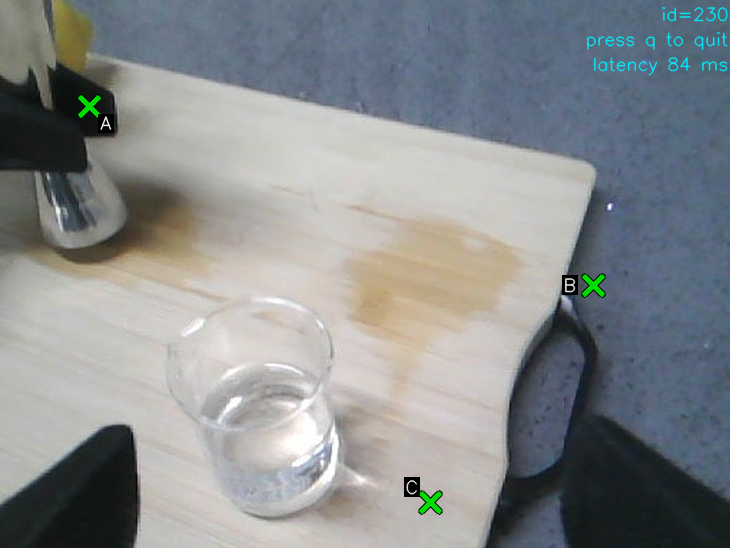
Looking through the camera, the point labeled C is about 9.4 inches away.
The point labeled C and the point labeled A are 8.2 inches apart.
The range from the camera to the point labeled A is 11.5 inches.
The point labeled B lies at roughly 12.8 inches from the camera.
